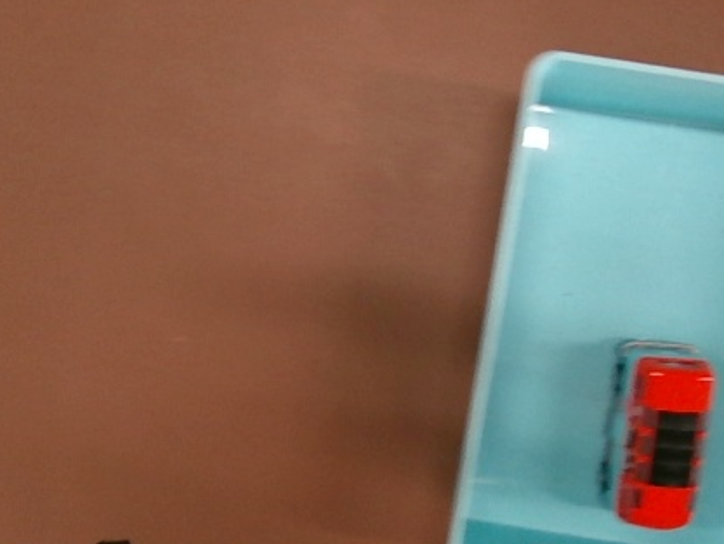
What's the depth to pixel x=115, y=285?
approx. 0.491 metres

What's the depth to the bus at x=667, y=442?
approx. 0.408 metres

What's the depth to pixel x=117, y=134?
approx. 0.479 metres

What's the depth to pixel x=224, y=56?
approx. 0.466 metres

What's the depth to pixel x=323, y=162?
approx. 0.467 metres

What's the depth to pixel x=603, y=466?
approx. 0.470 metres

